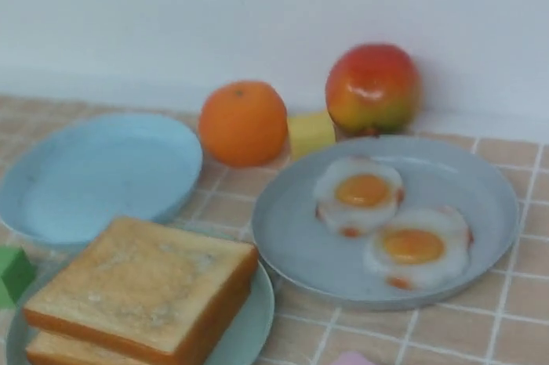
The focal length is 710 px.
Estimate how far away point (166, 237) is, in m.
0.51
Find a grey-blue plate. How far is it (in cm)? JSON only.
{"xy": [450, 178], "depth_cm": 55.5}
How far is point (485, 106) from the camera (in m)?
0.61
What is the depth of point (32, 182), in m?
0.67
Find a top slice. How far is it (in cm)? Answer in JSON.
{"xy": [147, 296], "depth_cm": 46.4}
